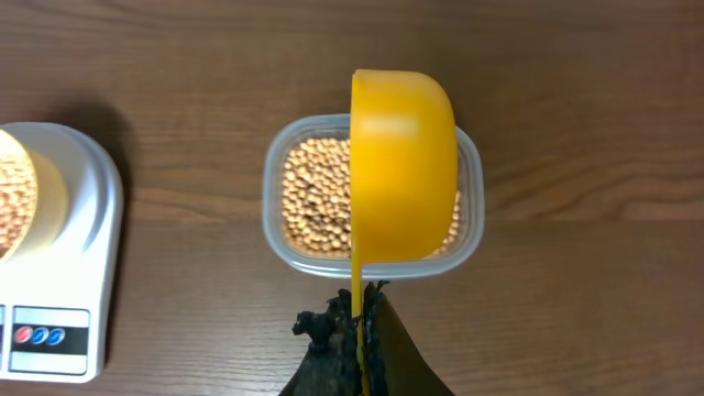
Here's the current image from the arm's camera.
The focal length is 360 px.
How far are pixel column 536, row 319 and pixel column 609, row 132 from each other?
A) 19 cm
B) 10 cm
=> A
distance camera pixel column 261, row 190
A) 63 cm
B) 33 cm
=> B
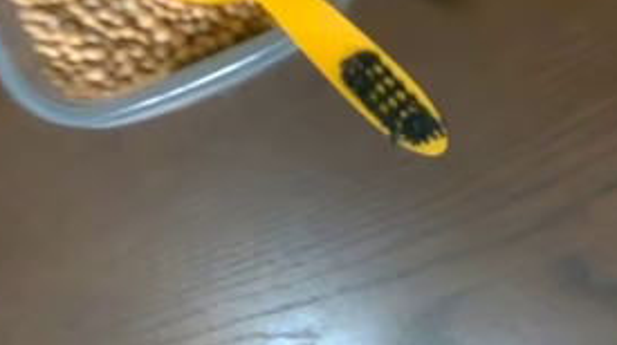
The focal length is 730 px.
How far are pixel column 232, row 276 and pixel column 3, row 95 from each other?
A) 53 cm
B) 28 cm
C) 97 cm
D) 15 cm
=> D
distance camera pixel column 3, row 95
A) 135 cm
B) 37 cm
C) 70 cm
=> B
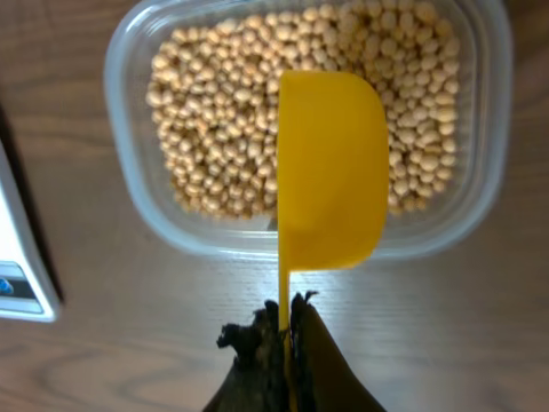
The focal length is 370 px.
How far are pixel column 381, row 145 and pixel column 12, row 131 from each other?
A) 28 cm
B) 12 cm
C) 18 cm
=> A
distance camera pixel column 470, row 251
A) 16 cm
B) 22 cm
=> B
